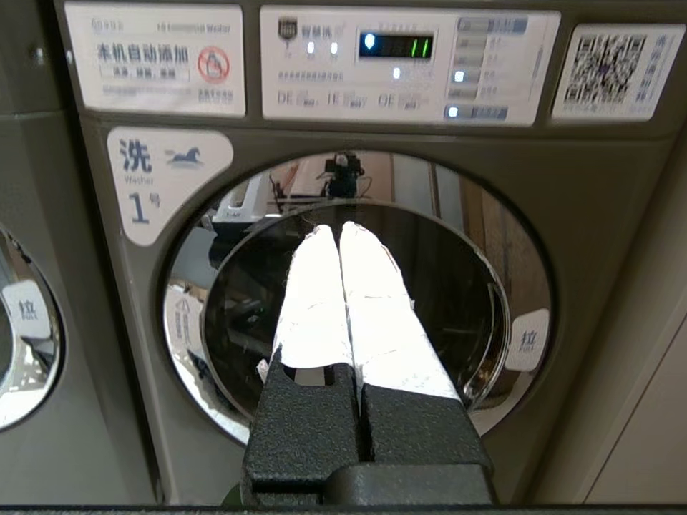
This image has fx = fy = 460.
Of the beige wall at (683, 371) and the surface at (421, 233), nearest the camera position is the surface at (421, 233).
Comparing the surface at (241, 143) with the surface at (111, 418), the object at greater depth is the surface at (111, 418).
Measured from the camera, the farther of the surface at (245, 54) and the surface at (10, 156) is the surface at (10, 156).
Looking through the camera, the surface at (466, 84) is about 478 mm away.
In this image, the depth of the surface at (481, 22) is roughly 449 mm.
